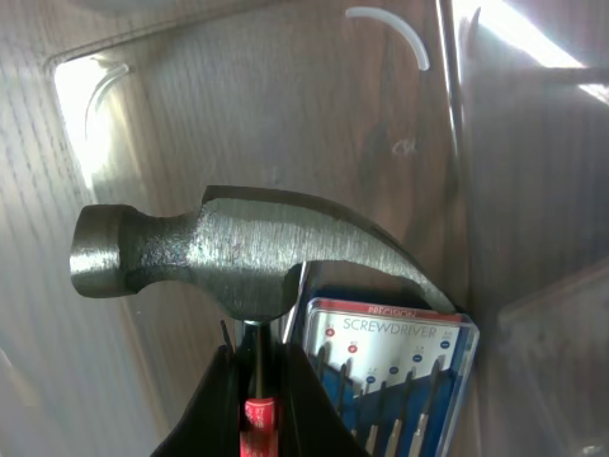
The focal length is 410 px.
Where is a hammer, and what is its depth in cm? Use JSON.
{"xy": [234, 248], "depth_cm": 8.2}
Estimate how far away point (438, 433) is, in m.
0.19
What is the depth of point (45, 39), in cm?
17.2
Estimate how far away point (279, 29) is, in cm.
16.2
